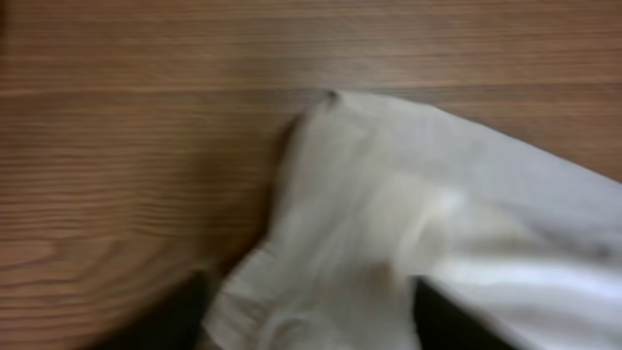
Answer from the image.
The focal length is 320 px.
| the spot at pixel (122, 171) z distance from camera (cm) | 19.1 |
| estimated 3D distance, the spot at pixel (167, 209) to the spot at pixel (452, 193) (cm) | 17.7 |
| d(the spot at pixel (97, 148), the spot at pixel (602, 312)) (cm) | 33.9 |
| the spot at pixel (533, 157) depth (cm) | 20.0 |
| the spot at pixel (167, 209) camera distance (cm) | 19.4 |
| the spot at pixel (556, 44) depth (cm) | 19.9 |
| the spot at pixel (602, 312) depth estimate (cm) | 20.7 |
